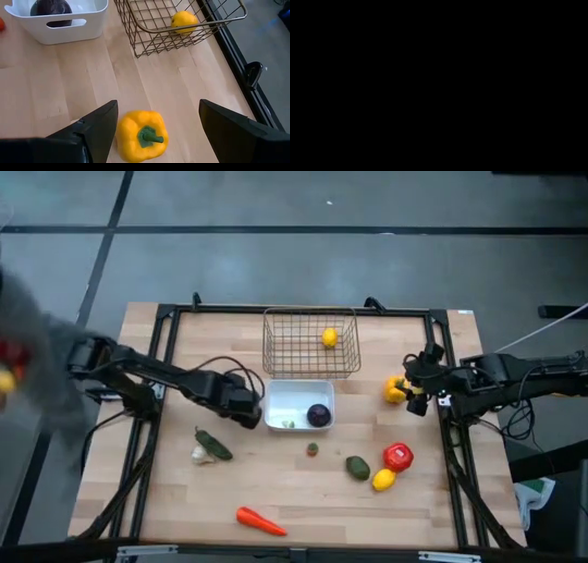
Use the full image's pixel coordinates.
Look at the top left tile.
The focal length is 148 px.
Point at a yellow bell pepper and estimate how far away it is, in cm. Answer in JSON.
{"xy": [141, 135], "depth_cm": 19.5}
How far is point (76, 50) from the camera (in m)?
0.283
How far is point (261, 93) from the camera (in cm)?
35.0
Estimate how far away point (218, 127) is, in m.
0.083
